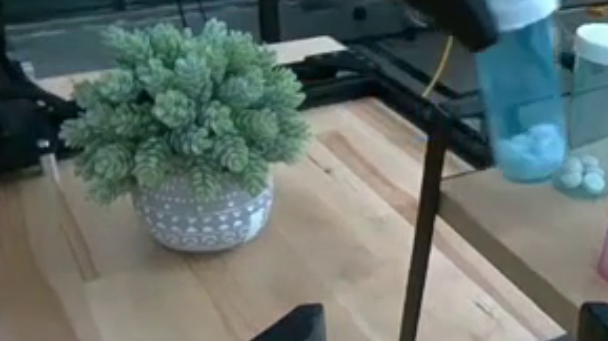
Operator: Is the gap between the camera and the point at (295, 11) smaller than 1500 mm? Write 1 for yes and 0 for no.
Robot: 0
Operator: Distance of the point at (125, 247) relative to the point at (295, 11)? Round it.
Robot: 325 cm
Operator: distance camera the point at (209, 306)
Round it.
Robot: 43 cm
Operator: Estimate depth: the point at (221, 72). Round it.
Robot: 42 cm
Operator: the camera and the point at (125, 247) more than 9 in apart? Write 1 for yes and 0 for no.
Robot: 1
